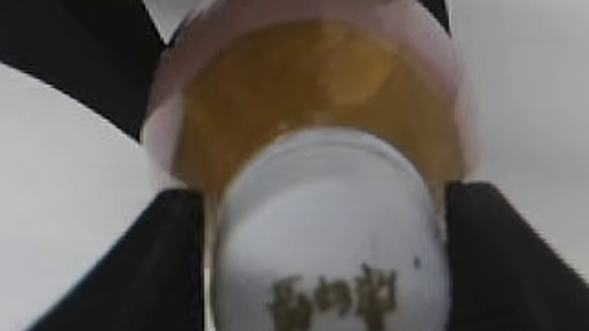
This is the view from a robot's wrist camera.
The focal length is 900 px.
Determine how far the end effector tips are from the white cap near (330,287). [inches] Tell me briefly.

The straight-line distance between the gripper tips and the white cap near (330,287) is 0.7 in.

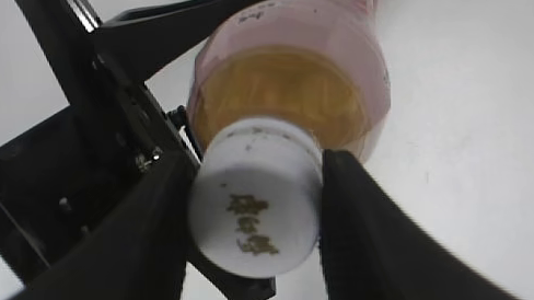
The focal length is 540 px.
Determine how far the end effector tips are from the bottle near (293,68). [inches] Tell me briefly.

The straight-line distance between the gripper tips and the bottle near (293,68) is 1.4 in.

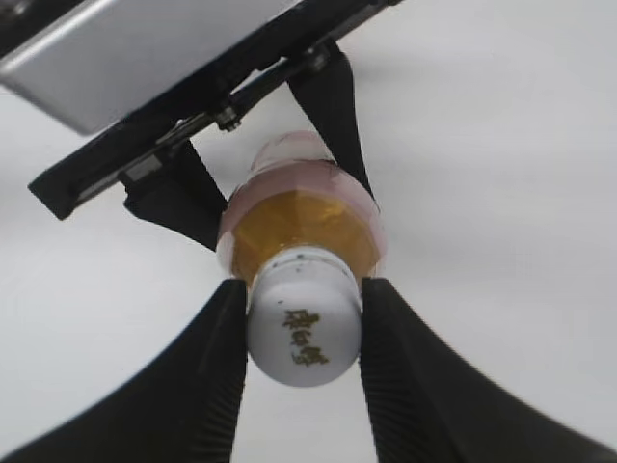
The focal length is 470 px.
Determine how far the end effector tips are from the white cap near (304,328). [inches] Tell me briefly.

The straight-line distance between the gripper tips and the white cap near (304,328) is 0.5 in.

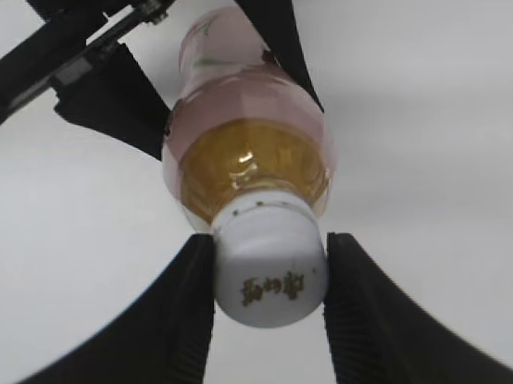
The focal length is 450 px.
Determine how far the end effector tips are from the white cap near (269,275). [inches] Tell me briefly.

The straight-line distance between the gripper tips and the white cap near (269,275) is 0.7 in.

